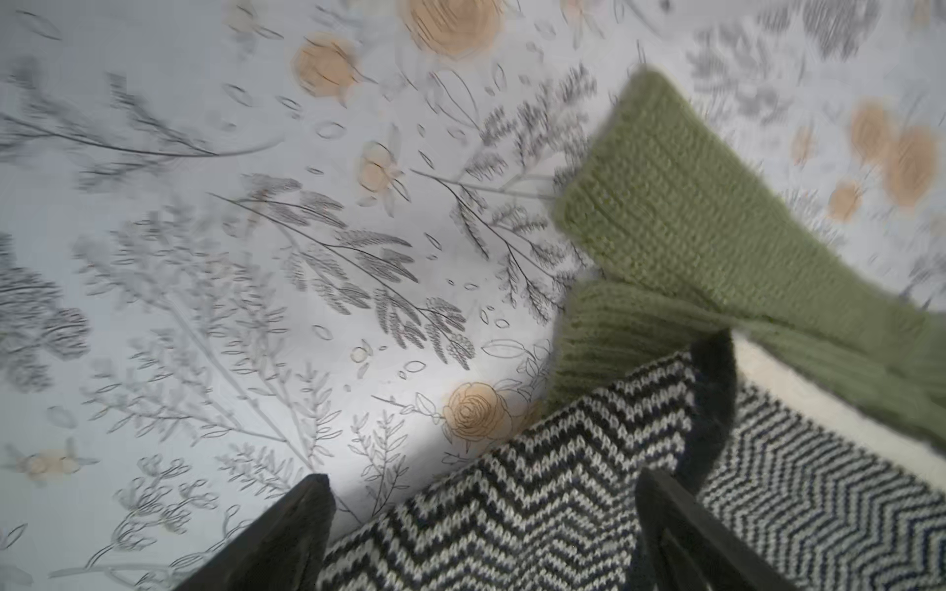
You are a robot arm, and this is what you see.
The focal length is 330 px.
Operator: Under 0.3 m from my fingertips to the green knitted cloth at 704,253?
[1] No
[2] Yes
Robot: [2] Yes
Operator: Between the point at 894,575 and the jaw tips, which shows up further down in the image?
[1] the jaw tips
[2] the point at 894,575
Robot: [2] the point at 894,575
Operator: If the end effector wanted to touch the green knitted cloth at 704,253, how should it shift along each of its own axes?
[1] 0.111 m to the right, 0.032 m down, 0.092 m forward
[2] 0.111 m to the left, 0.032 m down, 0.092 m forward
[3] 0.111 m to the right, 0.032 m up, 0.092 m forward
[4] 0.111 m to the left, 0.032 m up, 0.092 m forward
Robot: [3] 0.111 m to the right, 0.032 m up, 0.092 m forward
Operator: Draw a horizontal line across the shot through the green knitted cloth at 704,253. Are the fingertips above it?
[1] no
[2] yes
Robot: [1] no
